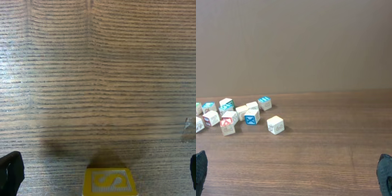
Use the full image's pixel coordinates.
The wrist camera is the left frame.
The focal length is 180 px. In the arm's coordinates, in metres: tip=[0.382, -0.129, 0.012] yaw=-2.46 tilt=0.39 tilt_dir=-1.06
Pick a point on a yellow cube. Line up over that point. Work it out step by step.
Yellow cube: at (109, 182)
Spot straight below the gripper: (106, 146)
Error right in the picture: about 0.002 m
Error up in the picture: about -0.015 m
Picture right, in the arm's axes = (cos(yaw), sin(yaw)) = (cos(-2.46), sin(-2.46)) = (-0.777, -0.630)
Picture up, in the arm's axes = (-sin(yaw), cos(yaw)) = (0.630, -0.777)
Move = error right * picture right + error up * picture up = 0.002 * (-0.777, -0.630) + (-0.015) * (0.630, -0.777) = (-0.011, 0.010) m
New position = tip + move = (0.382, -0.129) + (-0.011, 0.010) = (0.371, -0.119) m
Length of the move = sqrt((-0.011)^2 + 0.010^2) = 0.015 m
Lined up to begin with (within 0.02 m)? 0.015 < 0.02, so yes
